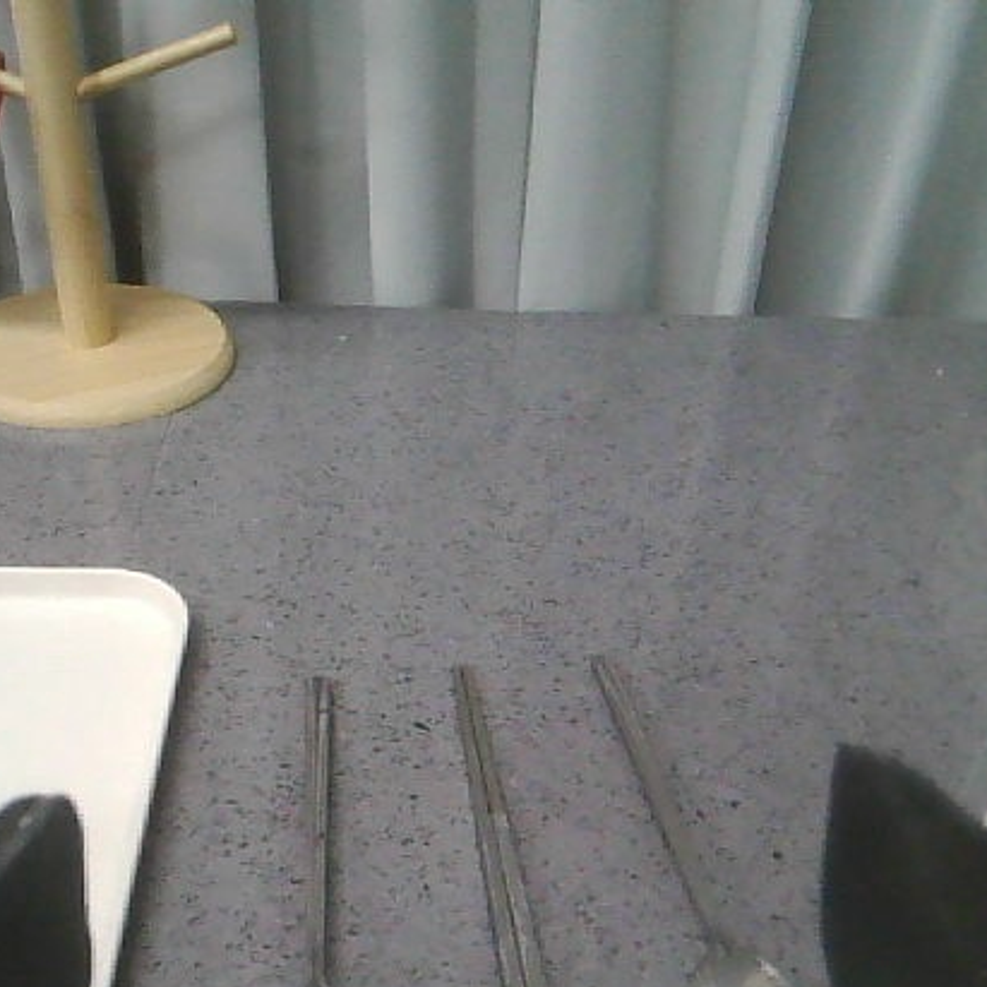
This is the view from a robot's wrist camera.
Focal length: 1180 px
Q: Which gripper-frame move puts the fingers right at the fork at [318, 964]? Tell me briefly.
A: It needs 0.039 m to the left, 0.157 m down and 0.176 m forward.
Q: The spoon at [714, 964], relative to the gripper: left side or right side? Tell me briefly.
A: My answer: right.
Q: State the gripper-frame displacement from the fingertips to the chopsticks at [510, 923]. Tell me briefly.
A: The chopsticks at [510, 923] is 0.016 m to the right, 0.156 m down and 0.192 m forward.
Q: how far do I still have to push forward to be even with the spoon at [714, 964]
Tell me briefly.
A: I'd say 0.182 m.
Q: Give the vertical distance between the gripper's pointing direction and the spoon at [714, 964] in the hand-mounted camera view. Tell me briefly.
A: Moving 0.162 m down aligns it.
